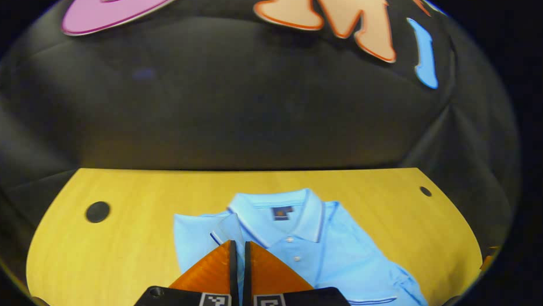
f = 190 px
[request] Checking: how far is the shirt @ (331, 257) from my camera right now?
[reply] Its depth is about 0.211 metres.
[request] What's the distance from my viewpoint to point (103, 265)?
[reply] I'd say 0.114 metres.
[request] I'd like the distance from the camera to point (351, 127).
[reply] Somewhere near 0.366 metres.
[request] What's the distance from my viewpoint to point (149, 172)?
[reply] Roughly 0.303 metres.
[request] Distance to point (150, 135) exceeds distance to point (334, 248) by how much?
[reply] 0.047 metres farther.
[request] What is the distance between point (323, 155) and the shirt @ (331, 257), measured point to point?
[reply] About 0.234 metres, straight-line.
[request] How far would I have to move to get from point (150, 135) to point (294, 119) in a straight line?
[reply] Somewhere around 0.256 metres.
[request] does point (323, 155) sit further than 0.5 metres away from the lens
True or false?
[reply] false
